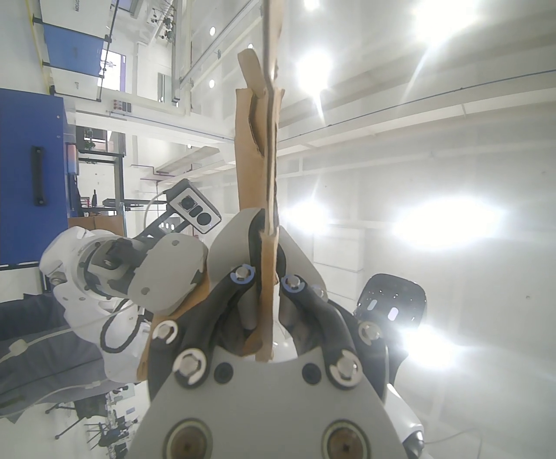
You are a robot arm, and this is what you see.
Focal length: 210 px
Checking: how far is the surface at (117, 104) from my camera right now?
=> 487.0cm
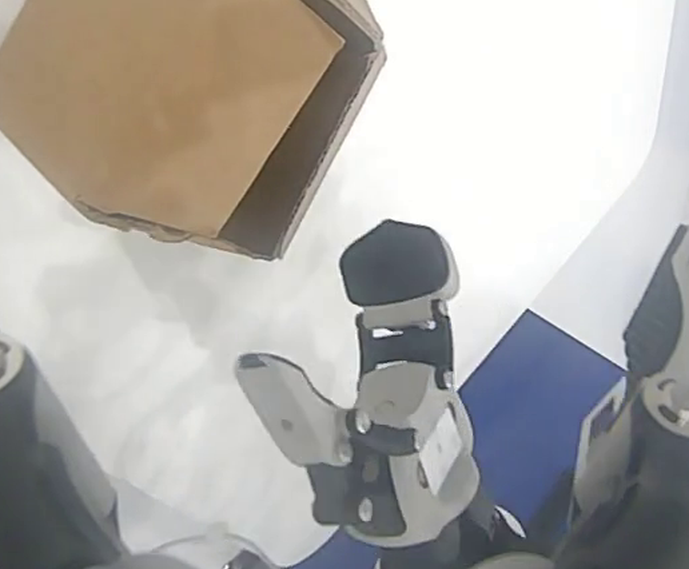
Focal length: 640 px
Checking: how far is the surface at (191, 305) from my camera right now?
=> 32.8cm
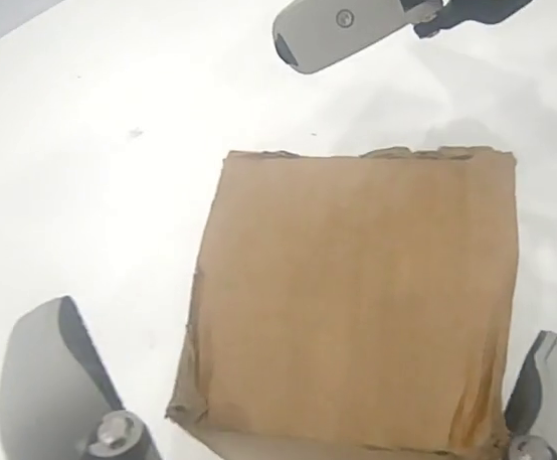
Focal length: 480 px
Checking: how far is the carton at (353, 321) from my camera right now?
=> 10.7cm
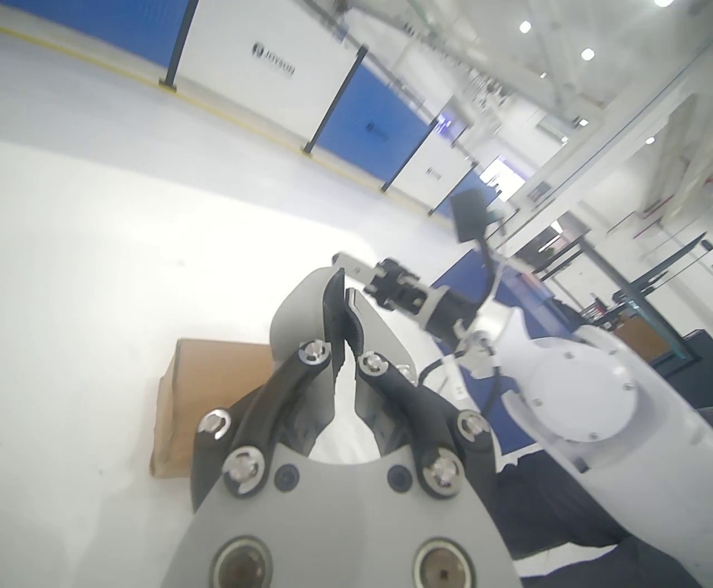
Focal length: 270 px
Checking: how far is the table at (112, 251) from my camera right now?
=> 29.1cm
